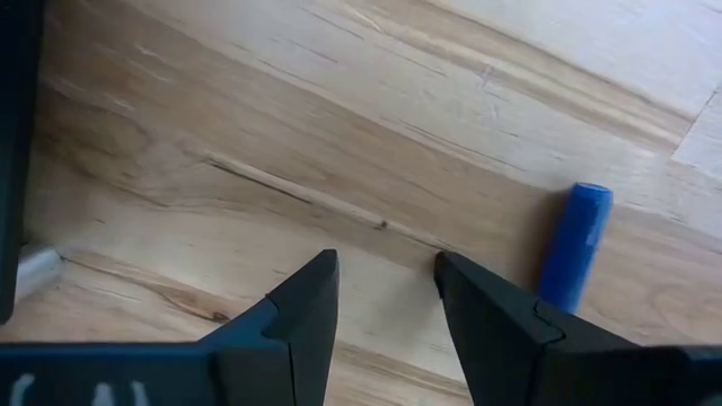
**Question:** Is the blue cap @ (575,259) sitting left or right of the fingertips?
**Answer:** Right.

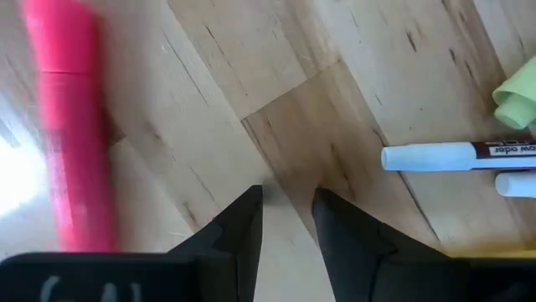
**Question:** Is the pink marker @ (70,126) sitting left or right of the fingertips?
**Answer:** Left.

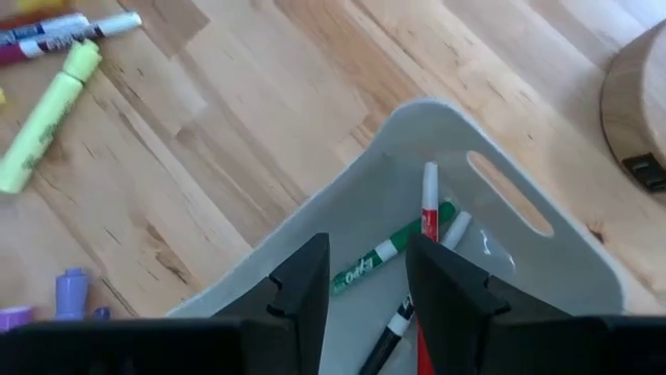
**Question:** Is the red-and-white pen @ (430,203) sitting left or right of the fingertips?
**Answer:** Right.

